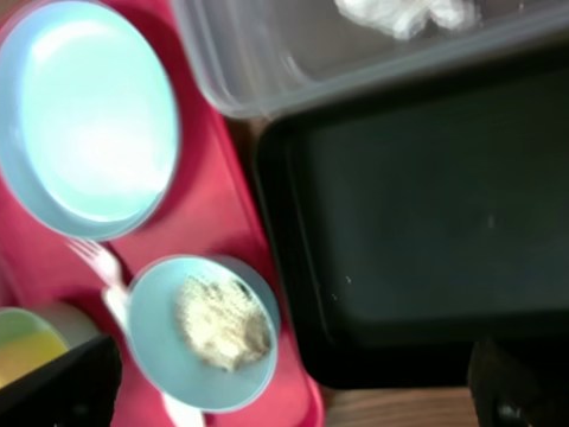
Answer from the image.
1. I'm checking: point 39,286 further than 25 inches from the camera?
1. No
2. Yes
1
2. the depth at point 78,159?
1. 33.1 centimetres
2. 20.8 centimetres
1
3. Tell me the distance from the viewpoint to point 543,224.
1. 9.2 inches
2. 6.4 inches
1
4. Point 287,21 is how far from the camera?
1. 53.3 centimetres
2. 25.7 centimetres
2
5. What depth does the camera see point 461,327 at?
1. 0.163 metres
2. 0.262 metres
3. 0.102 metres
2
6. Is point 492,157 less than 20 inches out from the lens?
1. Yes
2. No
1
